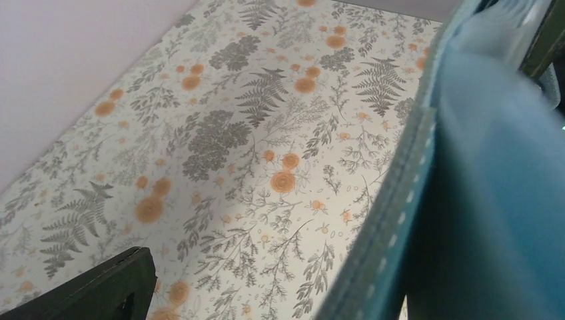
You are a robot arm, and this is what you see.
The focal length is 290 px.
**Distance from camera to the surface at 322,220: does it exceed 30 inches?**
no

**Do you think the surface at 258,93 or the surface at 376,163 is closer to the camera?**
surface at 376,163

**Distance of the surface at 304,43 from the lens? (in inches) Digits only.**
25.2

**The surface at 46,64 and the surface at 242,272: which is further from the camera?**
surface at 46,64

